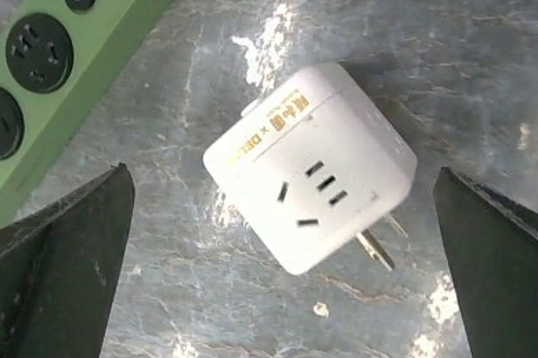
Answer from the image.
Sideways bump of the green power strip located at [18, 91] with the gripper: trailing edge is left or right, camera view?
right

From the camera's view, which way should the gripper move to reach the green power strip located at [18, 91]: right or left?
left

